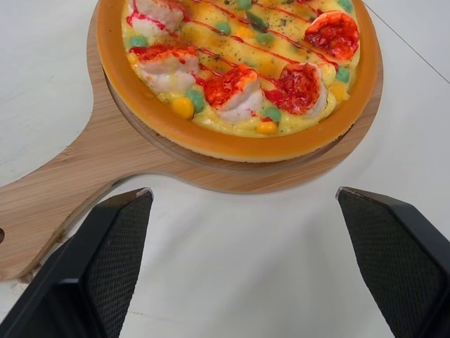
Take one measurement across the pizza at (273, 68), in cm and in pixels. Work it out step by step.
Real size ≈ 13.1 cm
Endpoints: (132, 68), (357, 68)
Apparent size = 357 - 132 = 225 px
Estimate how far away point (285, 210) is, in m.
0.168
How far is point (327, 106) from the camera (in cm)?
15.2
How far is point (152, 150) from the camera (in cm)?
15.6
